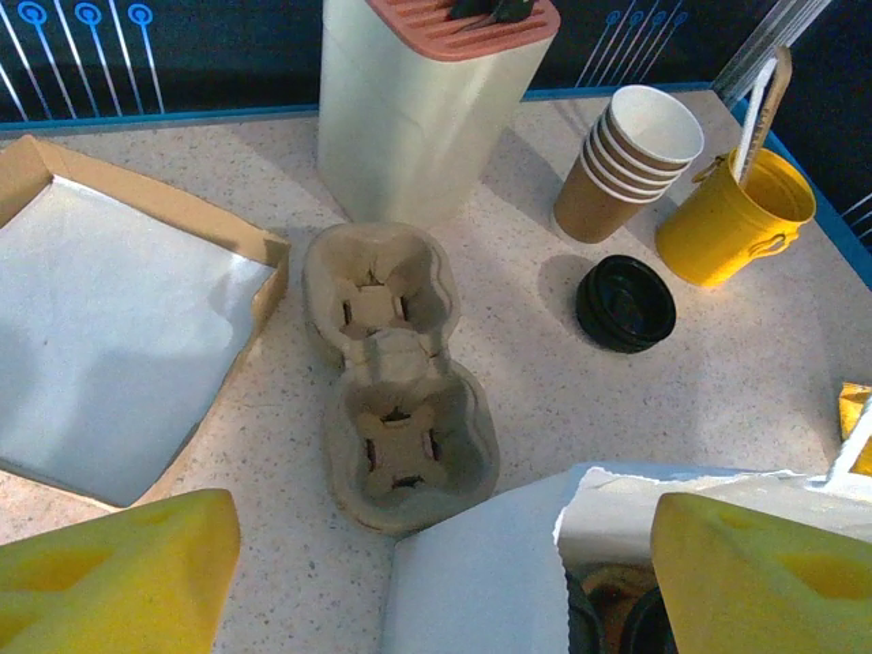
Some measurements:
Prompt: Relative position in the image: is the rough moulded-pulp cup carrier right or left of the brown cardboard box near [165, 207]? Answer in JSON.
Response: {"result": "right"}

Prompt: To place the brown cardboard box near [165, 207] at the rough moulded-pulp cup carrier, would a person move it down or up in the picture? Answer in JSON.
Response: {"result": "down"}

